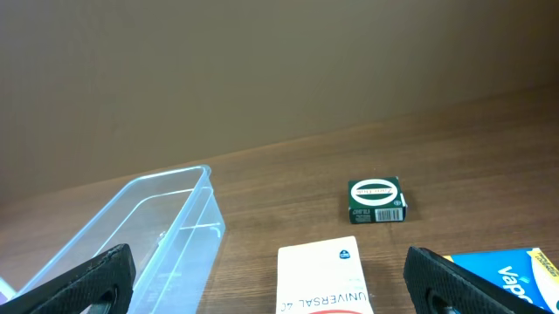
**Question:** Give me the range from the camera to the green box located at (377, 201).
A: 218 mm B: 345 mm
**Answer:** B

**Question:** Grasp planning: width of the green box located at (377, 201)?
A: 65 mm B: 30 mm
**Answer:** A

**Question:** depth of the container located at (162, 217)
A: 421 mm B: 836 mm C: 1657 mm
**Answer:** A

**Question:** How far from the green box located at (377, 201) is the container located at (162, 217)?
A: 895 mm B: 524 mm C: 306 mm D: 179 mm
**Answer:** C

